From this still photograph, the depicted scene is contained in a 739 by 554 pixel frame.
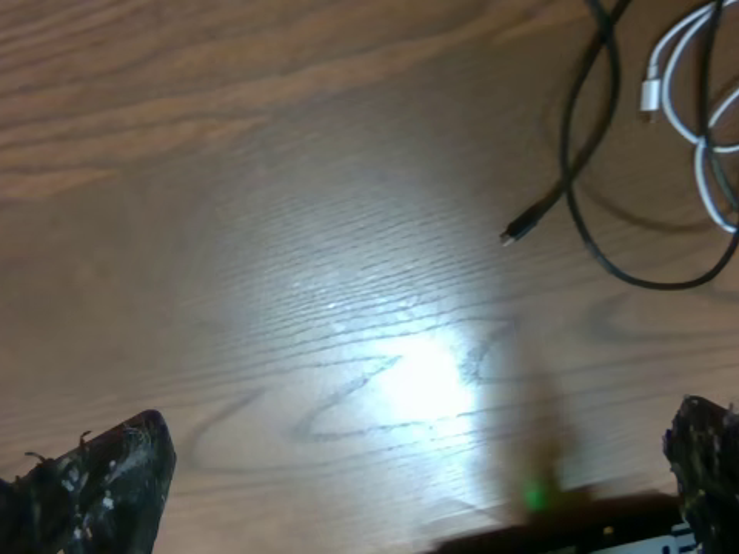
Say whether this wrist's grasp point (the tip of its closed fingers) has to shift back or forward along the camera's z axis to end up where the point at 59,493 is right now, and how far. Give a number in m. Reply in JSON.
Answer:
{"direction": "back", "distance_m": 0.023}

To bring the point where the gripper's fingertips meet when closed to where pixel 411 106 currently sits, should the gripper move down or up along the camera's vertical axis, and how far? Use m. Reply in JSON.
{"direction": "up", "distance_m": 0.137}

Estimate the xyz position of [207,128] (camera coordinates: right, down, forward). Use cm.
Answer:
(-9.9, -9.1, 31.3)

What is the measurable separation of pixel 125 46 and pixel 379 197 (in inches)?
6.76

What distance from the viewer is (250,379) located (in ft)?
1.25

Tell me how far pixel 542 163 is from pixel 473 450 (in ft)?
0.75

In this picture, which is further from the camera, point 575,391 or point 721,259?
point 575,391

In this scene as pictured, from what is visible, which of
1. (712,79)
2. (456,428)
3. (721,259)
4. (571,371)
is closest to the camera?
(712,79)

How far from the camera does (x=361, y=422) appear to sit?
0.39 m

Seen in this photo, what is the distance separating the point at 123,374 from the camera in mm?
385

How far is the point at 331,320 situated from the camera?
35.7 centimetres

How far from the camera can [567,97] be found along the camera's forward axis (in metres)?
0.29

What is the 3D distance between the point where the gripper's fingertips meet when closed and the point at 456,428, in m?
0.31

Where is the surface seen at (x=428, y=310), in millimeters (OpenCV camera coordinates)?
(42, 23, 349)

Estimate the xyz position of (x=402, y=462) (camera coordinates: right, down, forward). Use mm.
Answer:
(27, 149, 401)

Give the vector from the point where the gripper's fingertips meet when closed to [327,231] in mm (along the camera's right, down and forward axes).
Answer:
(-34, -64, 238)

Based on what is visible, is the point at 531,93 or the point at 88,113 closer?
the point at 531,93

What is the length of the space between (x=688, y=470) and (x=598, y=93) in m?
0.27

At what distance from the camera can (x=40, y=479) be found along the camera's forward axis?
0.07 metres

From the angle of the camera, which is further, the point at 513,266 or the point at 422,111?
the point at 513,266

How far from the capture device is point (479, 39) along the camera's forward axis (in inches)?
11.12

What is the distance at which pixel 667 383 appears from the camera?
35.7 cm

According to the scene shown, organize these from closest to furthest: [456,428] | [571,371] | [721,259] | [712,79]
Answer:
[712,79] < [721,259] < [571,371] < [456,428]

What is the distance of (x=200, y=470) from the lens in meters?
0.42

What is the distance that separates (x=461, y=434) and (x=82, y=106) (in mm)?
342

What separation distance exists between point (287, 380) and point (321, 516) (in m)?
0.14

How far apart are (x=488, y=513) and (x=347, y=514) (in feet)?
0.39
